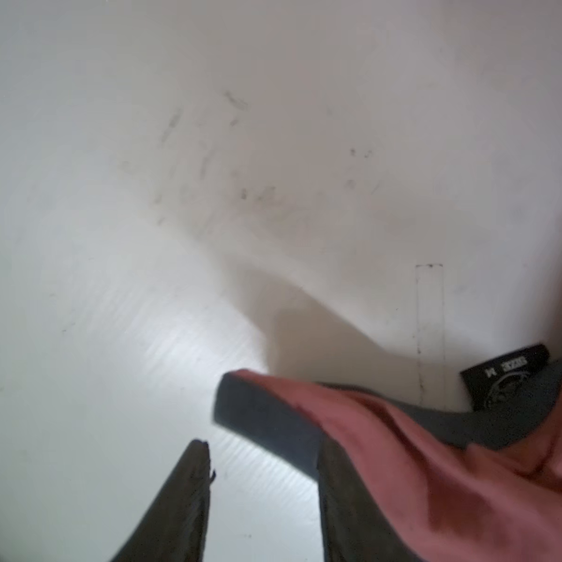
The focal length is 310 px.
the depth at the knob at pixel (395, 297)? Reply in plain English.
This image doesn't seem to have a knob in it.
For a two-finger grasp, how wide is the black size label at pixel (506, 375)? Reply in plain English.
I'd say 0.7 in.
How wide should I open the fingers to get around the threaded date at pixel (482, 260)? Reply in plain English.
I don't see any threaded date in this image.
